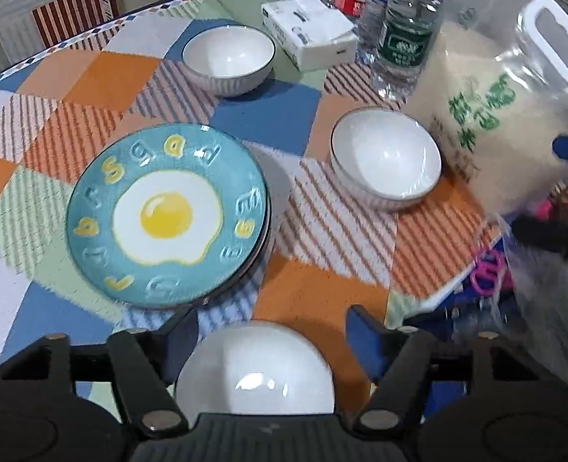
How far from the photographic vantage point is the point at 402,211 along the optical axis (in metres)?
0.396

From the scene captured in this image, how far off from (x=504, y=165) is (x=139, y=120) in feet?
1.411

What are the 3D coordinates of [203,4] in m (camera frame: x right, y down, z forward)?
(-0.141, -0.406, 0.565)

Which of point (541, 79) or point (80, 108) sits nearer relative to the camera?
point (541, 79)

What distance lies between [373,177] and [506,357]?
343mm

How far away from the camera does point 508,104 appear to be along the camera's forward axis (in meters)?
0.299

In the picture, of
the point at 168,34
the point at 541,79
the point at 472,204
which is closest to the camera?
the point at 541,79

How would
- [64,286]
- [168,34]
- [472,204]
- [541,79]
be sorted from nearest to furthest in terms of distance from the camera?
[541,79], [64,286], [472,204], [168,34]

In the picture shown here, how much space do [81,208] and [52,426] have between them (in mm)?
328

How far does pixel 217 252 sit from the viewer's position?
1.110ft

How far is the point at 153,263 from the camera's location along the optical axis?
1.080ft

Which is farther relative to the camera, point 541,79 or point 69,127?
point 69,127

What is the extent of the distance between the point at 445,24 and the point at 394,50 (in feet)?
0.271

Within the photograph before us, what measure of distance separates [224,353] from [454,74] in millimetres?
346

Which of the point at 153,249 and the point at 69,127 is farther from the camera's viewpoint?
the point at 69,127

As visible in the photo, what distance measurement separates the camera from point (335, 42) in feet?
1.513

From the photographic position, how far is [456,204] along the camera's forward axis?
404 millimetres

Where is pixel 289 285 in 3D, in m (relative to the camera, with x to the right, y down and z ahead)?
(0.005, 0.052, 0.354)

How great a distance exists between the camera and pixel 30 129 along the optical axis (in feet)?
1.383

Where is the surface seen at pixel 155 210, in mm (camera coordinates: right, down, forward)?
(-128, -20, 353)

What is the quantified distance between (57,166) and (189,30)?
310mm

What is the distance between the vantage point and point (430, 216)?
0.396m

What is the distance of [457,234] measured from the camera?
38.7 centimetres
